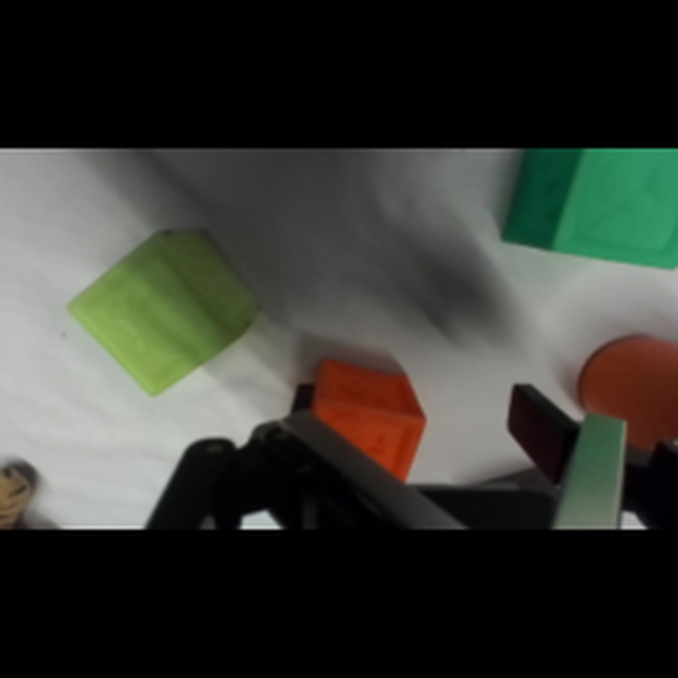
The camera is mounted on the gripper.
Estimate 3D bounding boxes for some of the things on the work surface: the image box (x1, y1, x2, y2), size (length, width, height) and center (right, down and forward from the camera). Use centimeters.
- green block: [70, 230, 257, 397], [5.6, 5.4, 5.2], [-7.8, -1.6, 18.4] cm

